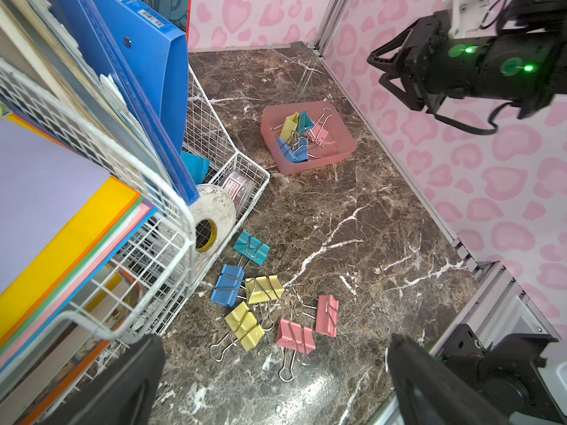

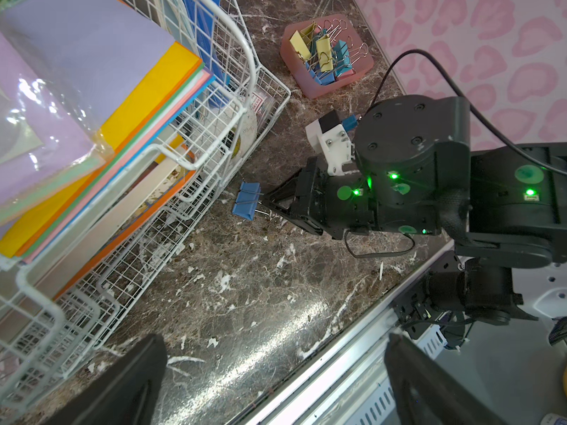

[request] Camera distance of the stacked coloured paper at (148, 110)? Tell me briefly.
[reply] Close to 0.142 meters.
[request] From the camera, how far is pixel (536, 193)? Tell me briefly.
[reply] Looks like 0.174 meters.
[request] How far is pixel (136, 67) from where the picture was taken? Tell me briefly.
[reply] Pixel (136, 67) sits about 0.145 meters away.
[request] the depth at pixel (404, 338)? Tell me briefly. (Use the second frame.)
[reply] Approximately 0.095 meters.
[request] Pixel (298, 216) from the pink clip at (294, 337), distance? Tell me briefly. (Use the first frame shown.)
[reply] About 0.187 meters, straight-line.
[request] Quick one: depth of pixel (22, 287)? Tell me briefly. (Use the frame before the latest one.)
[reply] I'd say 0.109 meters.
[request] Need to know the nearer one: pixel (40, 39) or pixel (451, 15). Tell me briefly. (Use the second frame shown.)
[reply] Pixel (40, 39) is the nearer one.
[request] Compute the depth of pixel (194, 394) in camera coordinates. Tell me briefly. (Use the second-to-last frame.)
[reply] Maybe 0.282 meters.
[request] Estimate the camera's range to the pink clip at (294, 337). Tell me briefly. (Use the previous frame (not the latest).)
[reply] Somewhere near 0.324 meters.
